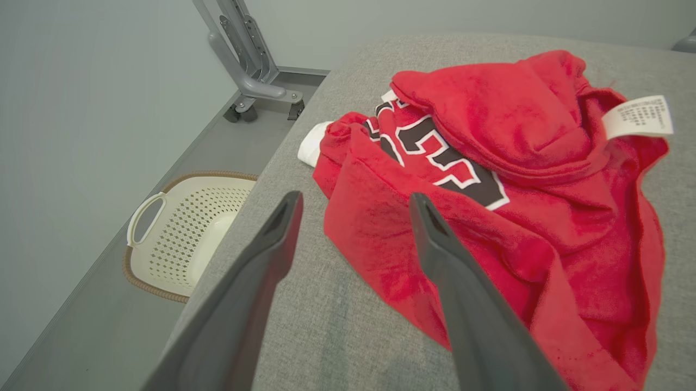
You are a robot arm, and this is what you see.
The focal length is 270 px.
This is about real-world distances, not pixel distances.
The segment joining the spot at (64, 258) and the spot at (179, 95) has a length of 0.435 m.
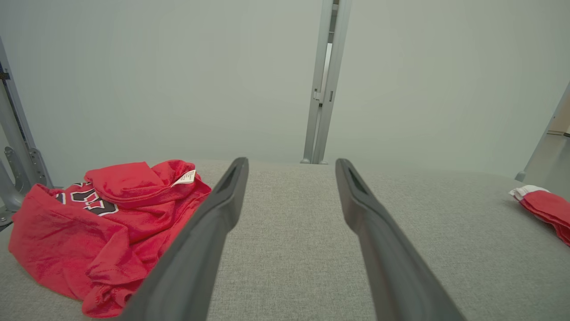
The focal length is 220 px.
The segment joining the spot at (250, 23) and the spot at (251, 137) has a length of 0.359 m.
